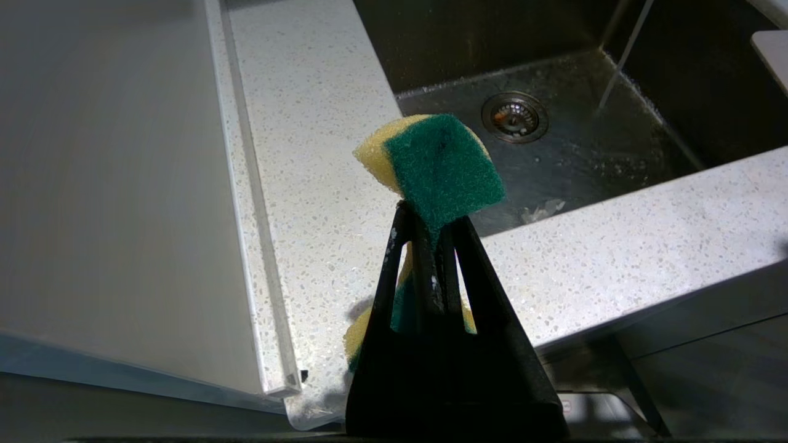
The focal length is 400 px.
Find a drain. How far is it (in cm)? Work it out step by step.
Location: (513, 111)
Edge pixels: (482, 117), (546, 117)
Size in pixels = 546 - 482 = 64 px
Real size ≈ 11.5 cm
Distance = focal length * real size / size in pixels = 400 * 11.5 / 64 = 71.9 cm
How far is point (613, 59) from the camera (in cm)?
76.7
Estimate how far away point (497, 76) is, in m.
0.751
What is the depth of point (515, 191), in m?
0.638
